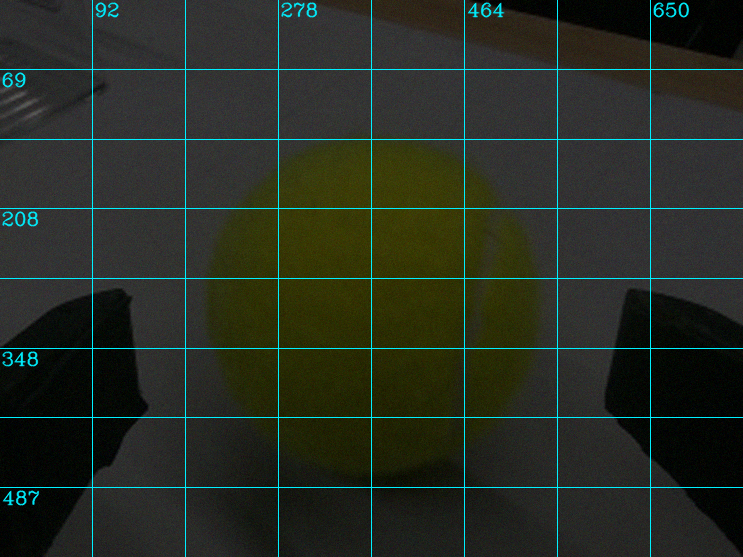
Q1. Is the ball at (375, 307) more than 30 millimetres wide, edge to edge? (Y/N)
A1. Y

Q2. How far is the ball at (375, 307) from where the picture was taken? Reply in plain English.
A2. That's 83 millimetres.

